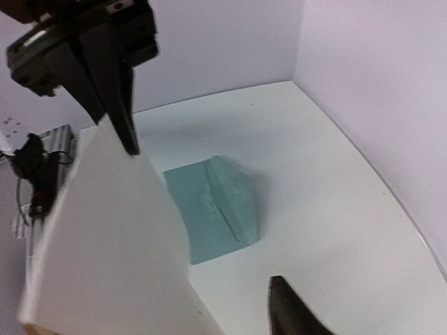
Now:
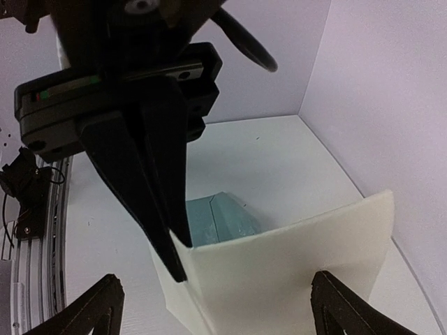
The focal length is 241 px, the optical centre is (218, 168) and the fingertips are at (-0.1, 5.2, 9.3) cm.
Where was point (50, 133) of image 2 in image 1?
[30, 69]
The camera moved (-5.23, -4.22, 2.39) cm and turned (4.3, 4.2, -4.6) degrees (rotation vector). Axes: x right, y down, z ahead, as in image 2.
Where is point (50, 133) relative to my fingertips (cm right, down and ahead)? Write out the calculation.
In image 1: (30, 69)
Lens distortion: too large to triangulate
Depth ≈ 8.0 cm
Right of the camera ≈ -6.8 cm
Down from the camera ≈ -1.4 cm
From the fingertips = (right, down, depth) - fingertips = (-6.8, -1.4, 8.0) - (-0.1, 5.2, 9.3) = (-6.7, -6.6, -1.3) cm
Would closing now pinch that exact spot? no
